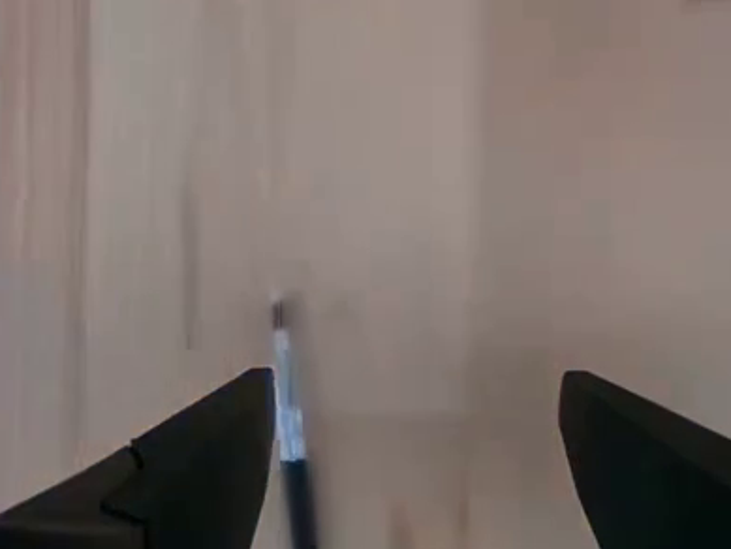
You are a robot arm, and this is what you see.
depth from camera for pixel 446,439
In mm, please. 144
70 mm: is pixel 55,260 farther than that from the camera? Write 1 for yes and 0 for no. 1
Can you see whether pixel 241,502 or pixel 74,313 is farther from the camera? pixel 74,313
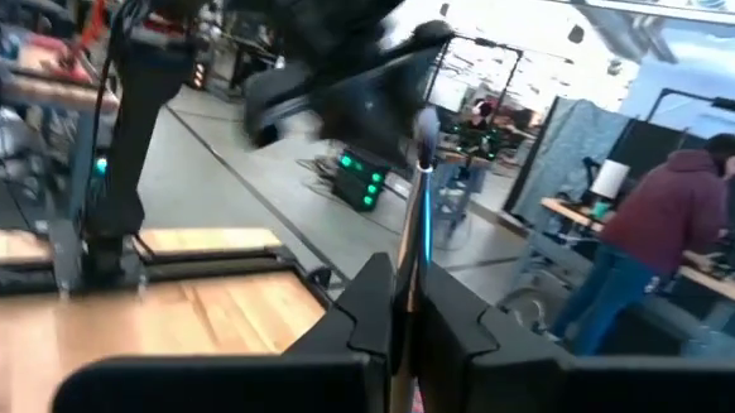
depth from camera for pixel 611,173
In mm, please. 2891
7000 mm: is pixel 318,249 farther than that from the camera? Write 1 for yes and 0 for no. 0
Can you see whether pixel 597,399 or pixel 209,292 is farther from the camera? pixel 209,292
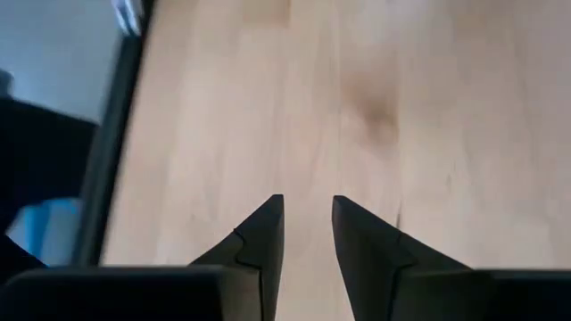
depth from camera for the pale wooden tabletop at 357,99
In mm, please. 239
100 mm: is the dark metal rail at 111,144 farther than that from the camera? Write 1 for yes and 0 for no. 1
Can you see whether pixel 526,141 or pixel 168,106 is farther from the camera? pixel 168,106
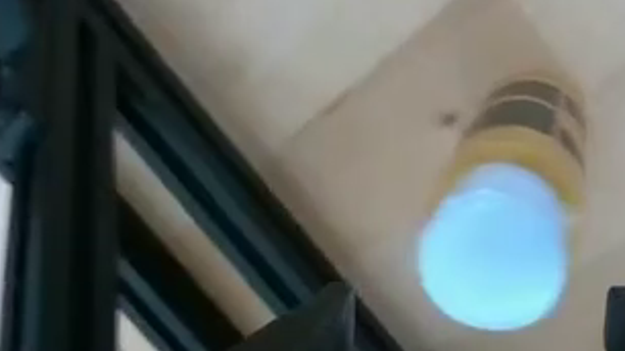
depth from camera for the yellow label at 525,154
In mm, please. 134
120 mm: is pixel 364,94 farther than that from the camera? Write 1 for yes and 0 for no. 1
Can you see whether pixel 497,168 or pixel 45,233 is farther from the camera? pixel 45,233
